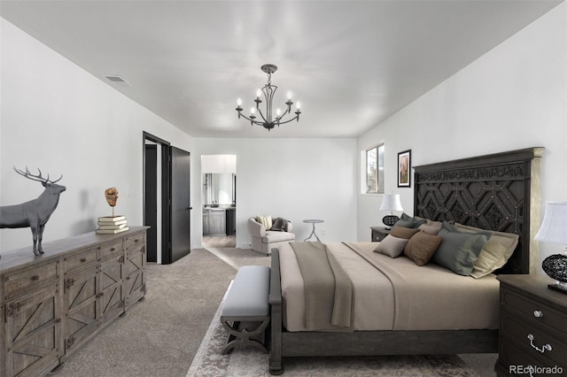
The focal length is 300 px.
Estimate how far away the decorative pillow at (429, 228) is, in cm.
324.8
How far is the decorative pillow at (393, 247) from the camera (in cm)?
323.0
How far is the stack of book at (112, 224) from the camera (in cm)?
309.6
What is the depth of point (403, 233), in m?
3.479
